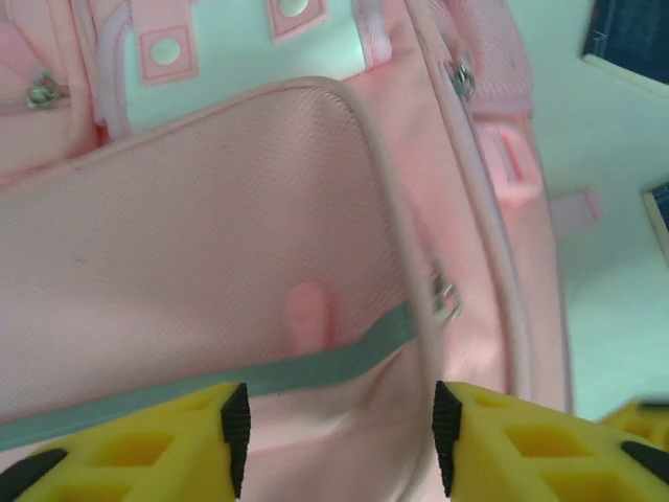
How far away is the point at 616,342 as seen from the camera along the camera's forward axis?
0.301 meters

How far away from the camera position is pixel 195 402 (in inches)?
3.17

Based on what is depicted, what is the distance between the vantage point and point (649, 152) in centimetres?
31.6

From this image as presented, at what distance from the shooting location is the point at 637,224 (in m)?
0.310

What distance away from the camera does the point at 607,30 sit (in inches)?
12.13

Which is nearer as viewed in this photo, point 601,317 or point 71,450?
point 71,450

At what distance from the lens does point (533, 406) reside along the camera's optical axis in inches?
2.99

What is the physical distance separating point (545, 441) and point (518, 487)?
2.1cm

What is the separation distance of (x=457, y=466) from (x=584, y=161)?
0.980 ft

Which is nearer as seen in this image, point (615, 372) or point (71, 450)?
point (71, 450)

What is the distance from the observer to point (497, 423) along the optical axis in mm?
70

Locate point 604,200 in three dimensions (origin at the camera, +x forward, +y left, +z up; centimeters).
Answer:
(30.6, -20.3, 3.8)

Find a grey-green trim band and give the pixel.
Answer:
[314, 368]

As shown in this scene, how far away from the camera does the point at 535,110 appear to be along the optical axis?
0.980ft

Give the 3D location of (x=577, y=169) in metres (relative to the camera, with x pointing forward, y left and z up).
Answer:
(0.303, -0.180, 0.060)

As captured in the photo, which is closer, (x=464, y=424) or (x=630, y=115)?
(x=464, y=424)
